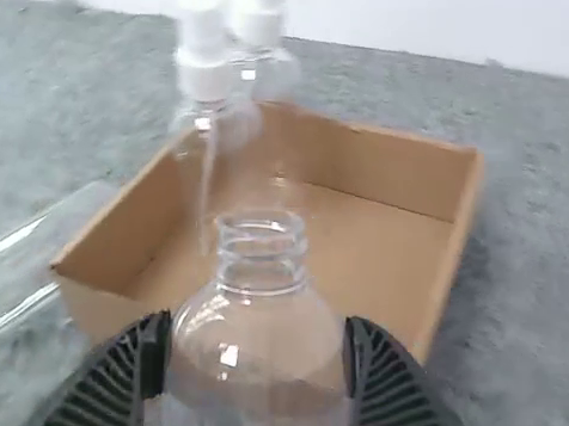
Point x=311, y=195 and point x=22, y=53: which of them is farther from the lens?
Point x=22, y=53
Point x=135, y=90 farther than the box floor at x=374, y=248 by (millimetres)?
129 millimeters
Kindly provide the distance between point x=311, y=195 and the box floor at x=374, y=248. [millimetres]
56 millimeters
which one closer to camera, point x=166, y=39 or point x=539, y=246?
Point x=539, y=246
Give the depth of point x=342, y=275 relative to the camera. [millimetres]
285 millimeters
